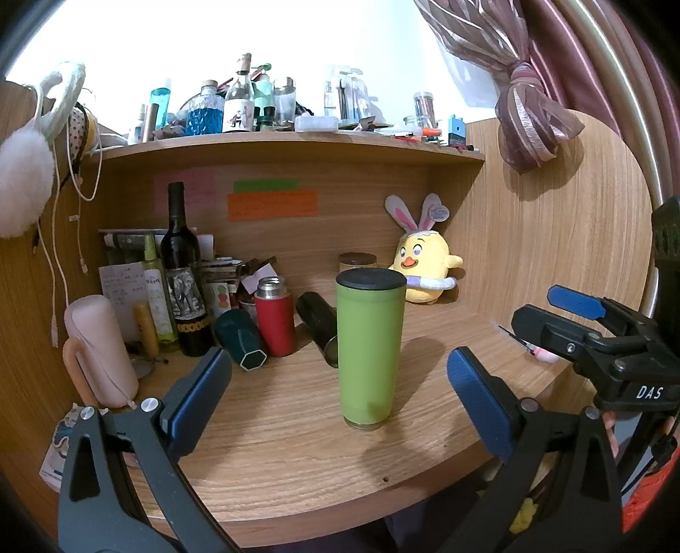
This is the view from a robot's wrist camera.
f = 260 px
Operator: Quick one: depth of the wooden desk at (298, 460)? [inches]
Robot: around 8.7in
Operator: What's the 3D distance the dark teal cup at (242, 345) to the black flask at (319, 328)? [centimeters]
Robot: around 12.5cm
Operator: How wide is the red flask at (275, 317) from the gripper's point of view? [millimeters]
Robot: around 59mm
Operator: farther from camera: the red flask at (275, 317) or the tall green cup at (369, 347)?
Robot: the red flask
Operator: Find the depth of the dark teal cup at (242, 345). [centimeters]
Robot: around 36.2cm
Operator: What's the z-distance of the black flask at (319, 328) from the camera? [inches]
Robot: around 16.2in
